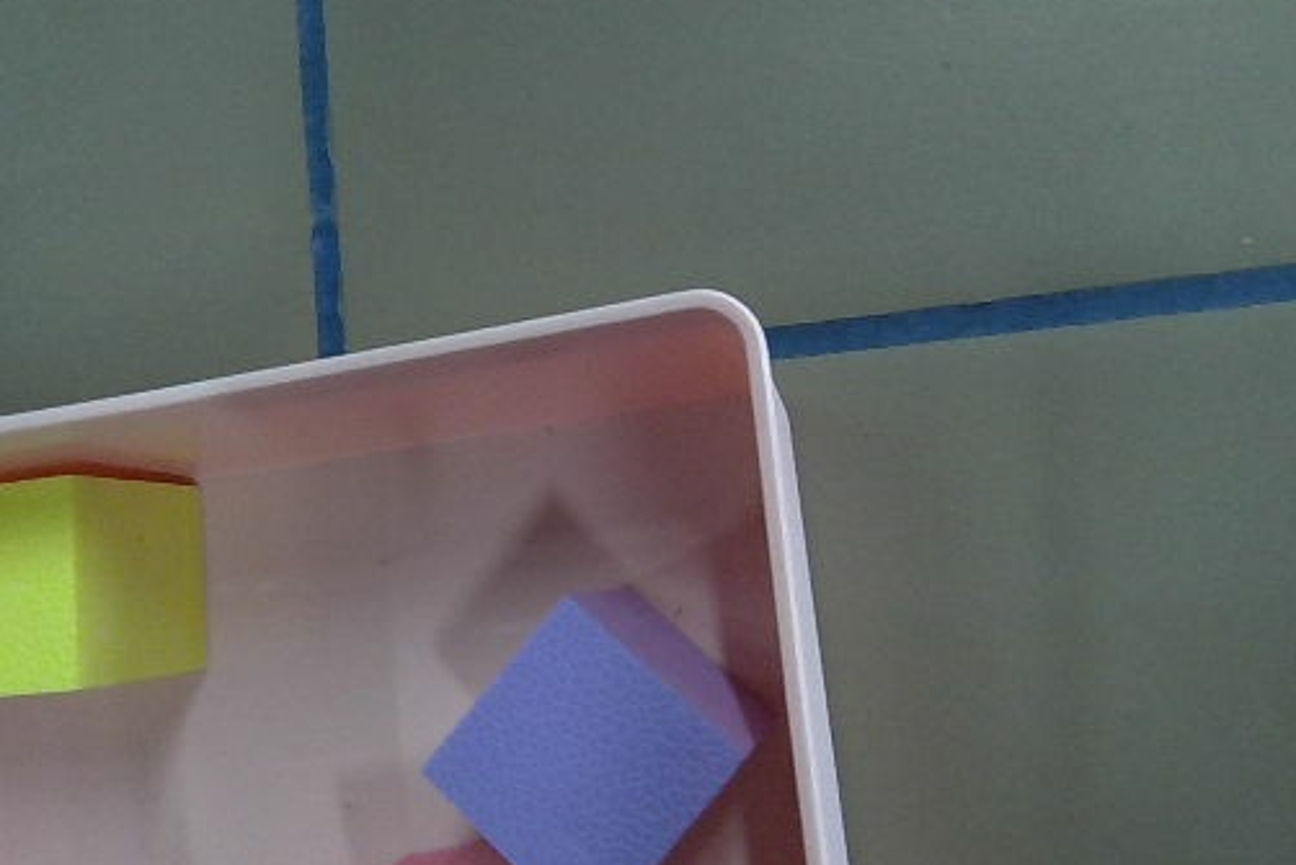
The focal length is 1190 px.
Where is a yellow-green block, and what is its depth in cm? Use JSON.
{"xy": [65, 579], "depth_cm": 34.1}
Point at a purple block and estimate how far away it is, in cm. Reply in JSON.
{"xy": [605, 739], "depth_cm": 29.7}
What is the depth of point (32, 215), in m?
0.43
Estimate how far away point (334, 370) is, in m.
0.28
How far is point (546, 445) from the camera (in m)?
0.37
